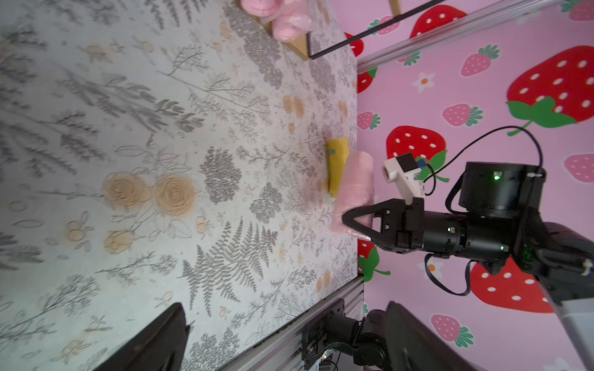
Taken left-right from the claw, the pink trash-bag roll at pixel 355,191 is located 10.9 cm right.
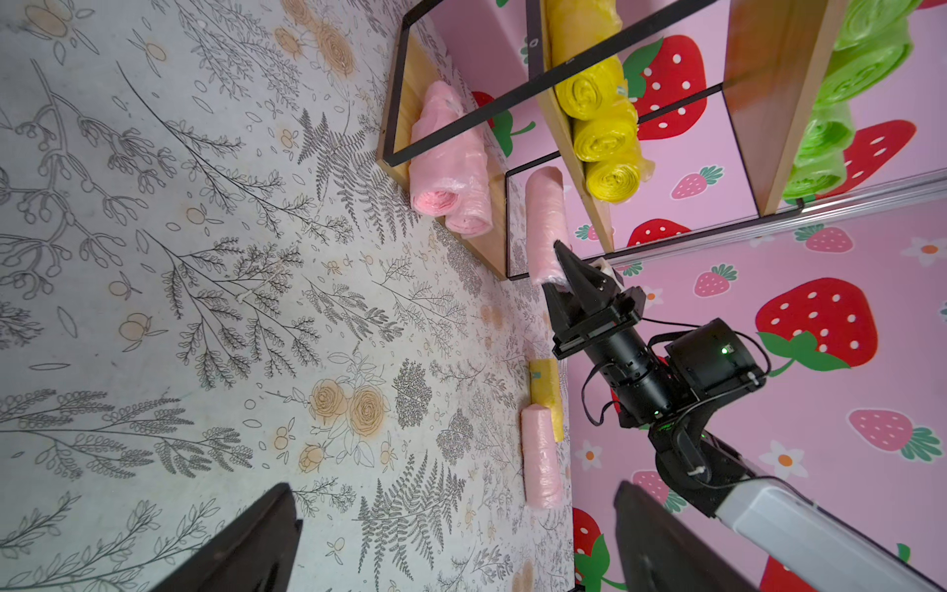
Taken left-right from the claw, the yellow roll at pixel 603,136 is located 12.7 cm right.
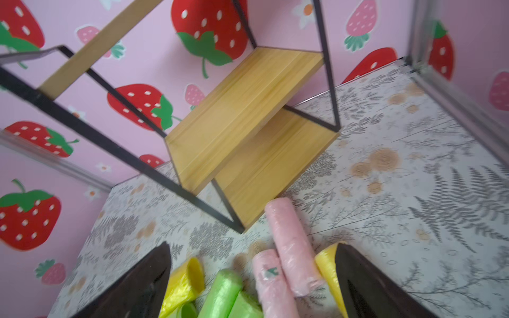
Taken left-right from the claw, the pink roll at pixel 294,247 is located 6.5 cm right.
